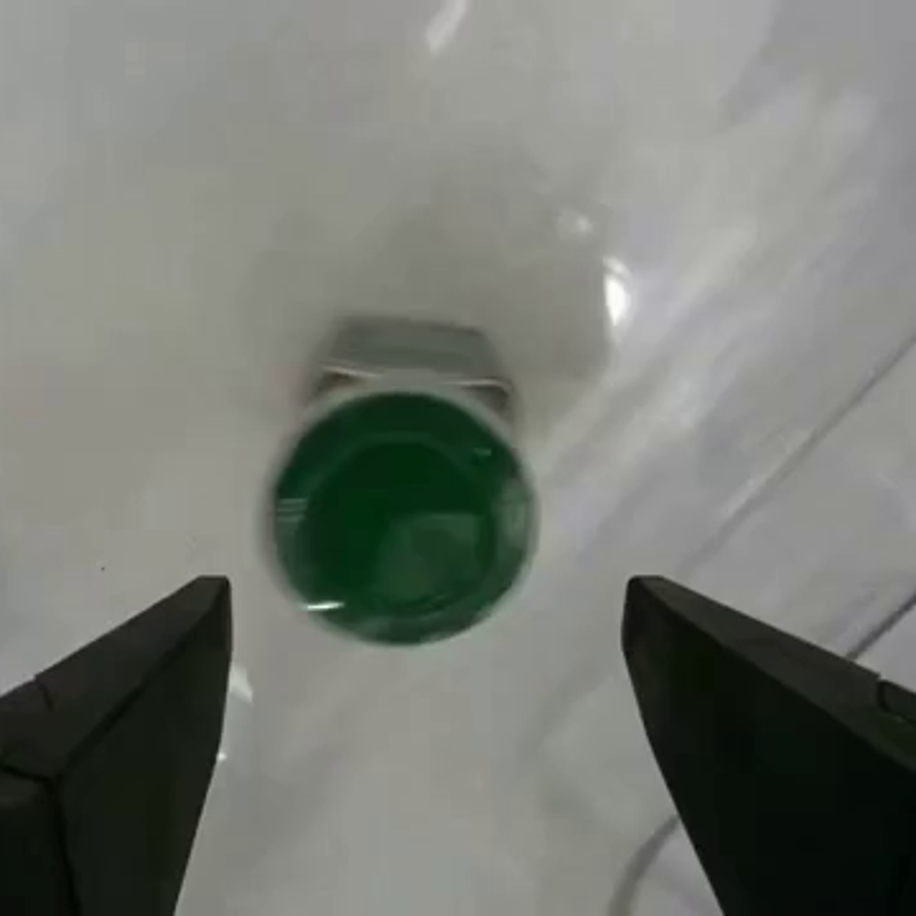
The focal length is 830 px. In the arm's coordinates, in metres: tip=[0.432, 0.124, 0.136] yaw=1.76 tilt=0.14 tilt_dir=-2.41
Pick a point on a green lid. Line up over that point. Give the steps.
Green lid: pixel (403, 505)
Where the gripper would land: (429, 539)
Gap right in the image ≈ -0.004 m
Gap up in the image ≈ 0.006 m
Image right, in the arm's axes = (cos(yaw), sin(yaw)) = (cos(1.76), sin(1.76)) = (-0.188, 0.982)
Image up, in the arm's axes = (-sin(yaw), cos(yaw)) = (-0.982, -0.188)
Move = gap right * image right + gap up * image up = -0.004 * (-0.188, 0.982) + 0.006 * (-0.982, -0.188) = (-0.005, -0.005) m
New position = tip + move = (0.432, 0.124) + (-0.005, -0.005) = (0.427, 0.119) m
Length of the move = sqrt((-0.005)^2 + (-0.005)^2) = 0.007 m
Lined up to begin with (within 0.02 m)? 0.007 < 0.02, so yes
